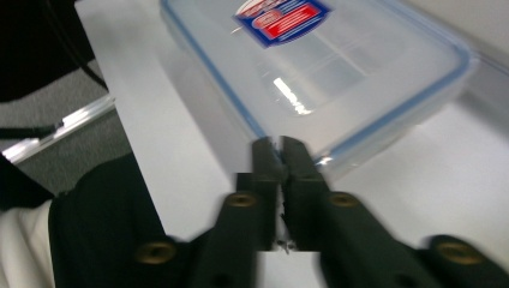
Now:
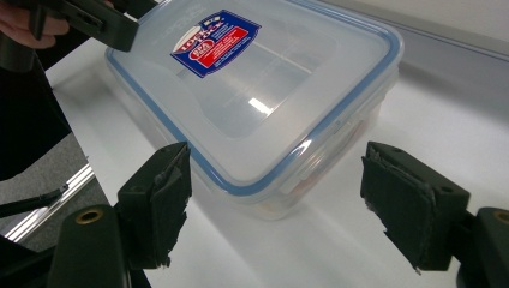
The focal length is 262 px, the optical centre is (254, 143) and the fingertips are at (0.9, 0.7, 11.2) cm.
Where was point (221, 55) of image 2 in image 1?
[287, 30]
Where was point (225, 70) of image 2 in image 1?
[284, 48]
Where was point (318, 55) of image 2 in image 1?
[383, 56]
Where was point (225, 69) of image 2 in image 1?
[287, 45]
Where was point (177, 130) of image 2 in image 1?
[233, 95]
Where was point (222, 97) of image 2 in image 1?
[279, 75]
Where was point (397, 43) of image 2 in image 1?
[468, 60]
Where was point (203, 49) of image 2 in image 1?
[268, 20]
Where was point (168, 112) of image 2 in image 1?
[225, 75]
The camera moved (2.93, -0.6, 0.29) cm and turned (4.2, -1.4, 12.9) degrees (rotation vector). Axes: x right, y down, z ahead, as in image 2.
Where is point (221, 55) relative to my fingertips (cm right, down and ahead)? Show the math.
In image 1: (287, 30)
Lens distortion: small
Without the rotation = (287, 30) rotated by (-4.2, 1.4, -12.9) degrees = (269, 47)
Parallax in x = 269 − 221 = 48 px
Pixels from centre = 269 − 254 = 15 px
Depth = (focal length × move right − pixels from centre × move ahead) / parallax = (262 × 2.93 − 15 × 0.29) / 48 = (767.66 − 4.35) / 48 = 763.31 / 48 = 15.9 cm
Right of the camera = (x − centre x) × depth / focal length = (221 − 254) × 15.9 / 262 = -2.0 cm
Down from the camera = (y − centre y) × depth / focal length = (55 − 143) × 15.9 / 262 = -5.3 cm
From the fingertips = (right, down, depth) − fingertips = (-2.0, -5.3, 15.9) − (0.9, 0.7, 11.2) = (-2.9, -6.0, 4.7) cm
Is that point where the fingertips would close? no
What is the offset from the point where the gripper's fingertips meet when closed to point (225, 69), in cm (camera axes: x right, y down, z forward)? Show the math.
In image 1: (287, 45)
Lens distortion: small
Without the rotation = (287, 45) rotated by (-4.2, 1.4, -12.9) degrees = (272, 61)
Parallax in x = 272 − 225 = 47 px
Pixels from centre = 272 − 254 = 18 px
Depth = (focal length × move right − pixels from centre × move ahead) / parallax = (262 × 2.93 − 18 × 0.29) / 47 = (767.66 − 5.22) / 47 = 762.44 / 47 = 16.2 cm
Right of the camera = (x − centre x) × depth / focal length = (225 − 254) × 16.2 / 262 = -1.8 cm
Down from the camera = (y − centre y) × depth / focal length = (69 − 143) × 16.2 / 262 = -4.6 cm
From the fingertips = (right, down, depth) − fingertips = (-1.8, -4.6, 16.2) − (0.9, 0.7, 11.2) = (-2.7, -5.3, 5.0) cm
Is that point where the fingertips would close? no
